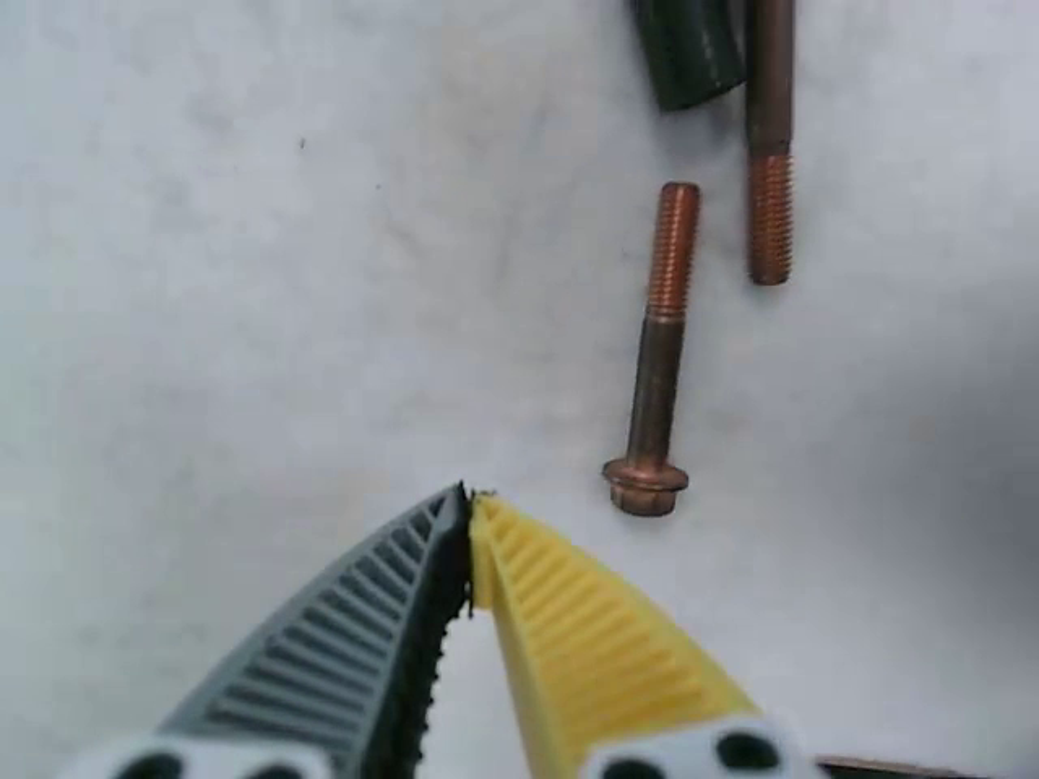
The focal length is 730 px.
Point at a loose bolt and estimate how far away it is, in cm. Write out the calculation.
Position in the image: (655, 349)
Edges: (643, 515), (658, 201)
Apparent size = sqrt((658 - 643)**2 + (515 - 201)**2) = 314 px
Actual size ~ 7.4 cm
Depth = focal length * actual size / apparent size = 730 * 7.4 / 314 = 17.2 cm
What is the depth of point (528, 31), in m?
0.17
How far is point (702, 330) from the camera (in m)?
0.18
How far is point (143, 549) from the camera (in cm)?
20.8
